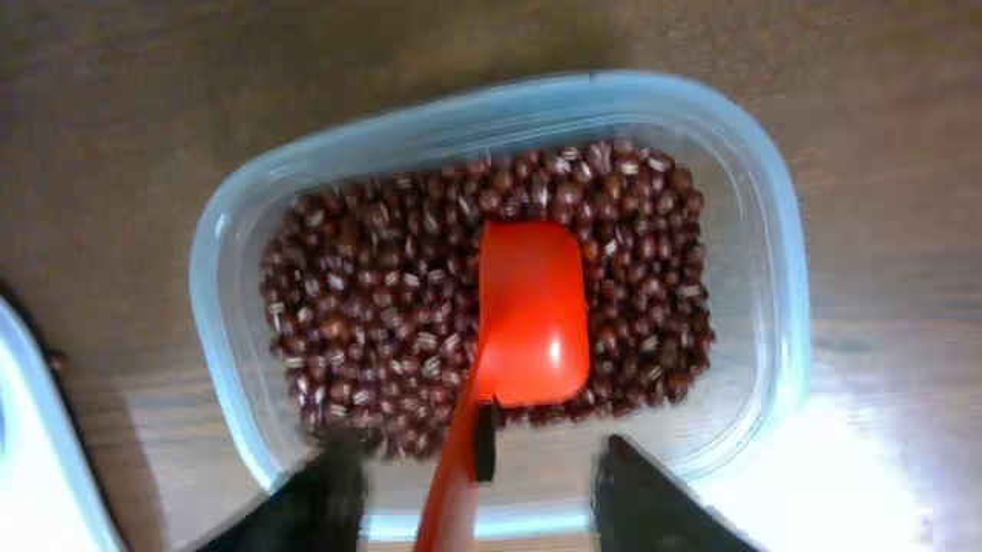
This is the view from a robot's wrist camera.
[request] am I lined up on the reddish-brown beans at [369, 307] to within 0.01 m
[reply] nope
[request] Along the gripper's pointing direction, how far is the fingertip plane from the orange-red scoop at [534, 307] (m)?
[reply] 0.045
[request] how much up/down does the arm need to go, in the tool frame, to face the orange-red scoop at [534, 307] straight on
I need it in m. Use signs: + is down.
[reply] -0.008
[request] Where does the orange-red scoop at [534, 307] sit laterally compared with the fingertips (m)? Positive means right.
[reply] 0.013
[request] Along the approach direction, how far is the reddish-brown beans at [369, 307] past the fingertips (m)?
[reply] 0.059
